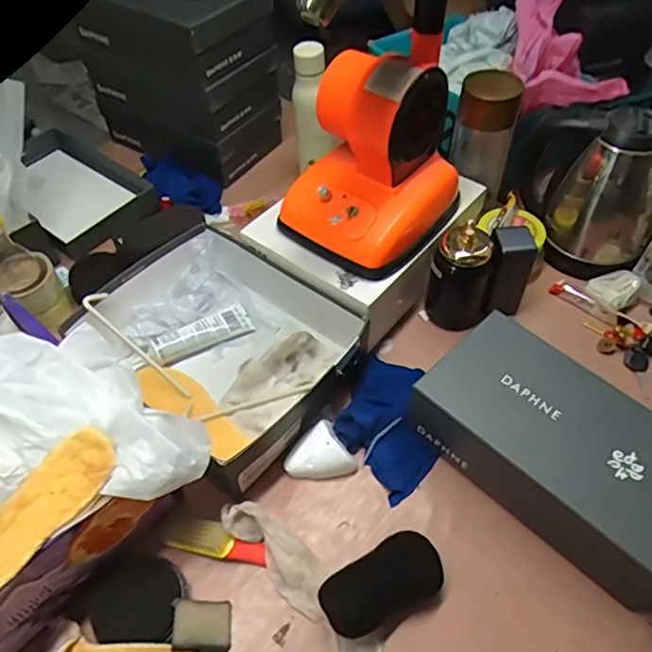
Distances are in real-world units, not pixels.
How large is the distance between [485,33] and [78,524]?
3.119ft

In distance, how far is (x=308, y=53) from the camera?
2.717 feet

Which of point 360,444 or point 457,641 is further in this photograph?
point 360,444

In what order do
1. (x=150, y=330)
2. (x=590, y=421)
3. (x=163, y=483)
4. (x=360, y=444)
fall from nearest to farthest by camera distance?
(x=163, y=483)
(x=590, y=421)
(x=360, y=444)
(x=150, y=330)

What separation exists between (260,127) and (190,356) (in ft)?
1.583

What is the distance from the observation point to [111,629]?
55.1 centimetres

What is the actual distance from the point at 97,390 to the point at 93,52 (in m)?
0.680

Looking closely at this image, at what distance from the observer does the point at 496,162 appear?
0.844 meters

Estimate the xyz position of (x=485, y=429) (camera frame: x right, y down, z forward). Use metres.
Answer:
(0.166, 0.108, 0.587)

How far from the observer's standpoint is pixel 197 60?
32.53 inches

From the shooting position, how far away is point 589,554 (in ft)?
1.928

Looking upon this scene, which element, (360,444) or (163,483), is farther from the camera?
(360,444)

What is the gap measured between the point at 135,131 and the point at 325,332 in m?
0.565

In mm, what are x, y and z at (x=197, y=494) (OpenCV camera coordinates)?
(-149, 196, 653)

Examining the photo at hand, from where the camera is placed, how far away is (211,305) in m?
0.839

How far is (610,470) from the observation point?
56.3cm

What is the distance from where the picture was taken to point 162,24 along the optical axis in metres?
0.815

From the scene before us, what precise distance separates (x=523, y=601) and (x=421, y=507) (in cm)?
13.8

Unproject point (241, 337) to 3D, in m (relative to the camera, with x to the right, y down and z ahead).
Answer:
(-0.119, 0.017, 0.789)

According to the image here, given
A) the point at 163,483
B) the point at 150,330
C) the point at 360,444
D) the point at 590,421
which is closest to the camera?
the point at 163,483

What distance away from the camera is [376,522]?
638 mm

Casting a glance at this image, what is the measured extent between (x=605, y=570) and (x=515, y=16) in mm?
813
